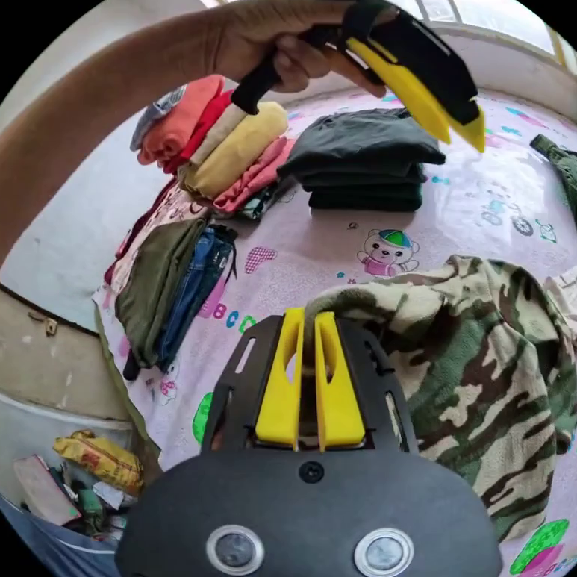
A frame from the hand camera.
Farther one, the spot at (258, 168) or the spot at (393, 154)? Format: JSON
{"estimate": "spot at (258, 168)"}
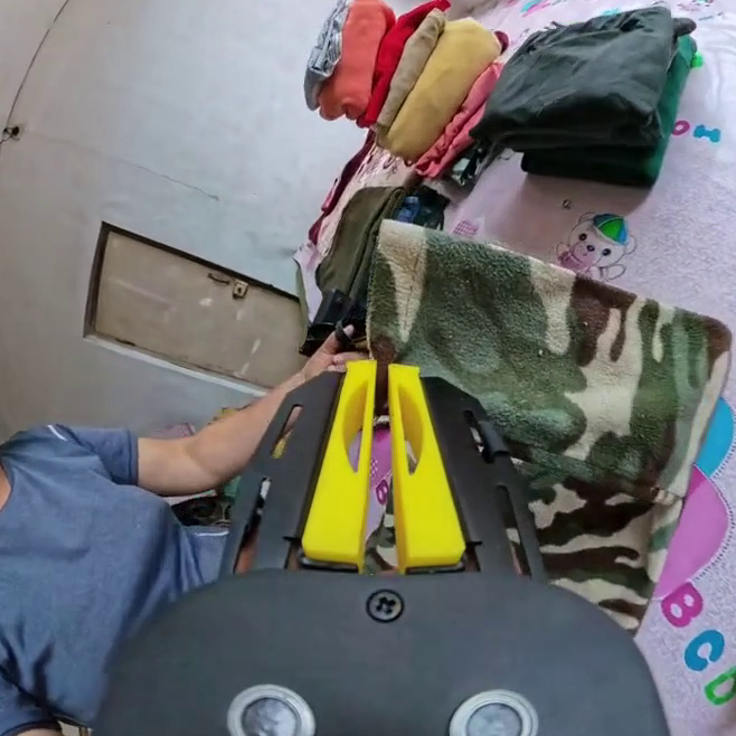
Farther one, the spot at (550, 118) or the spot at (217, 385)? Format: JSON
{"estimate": "spot at (217, 385)"}
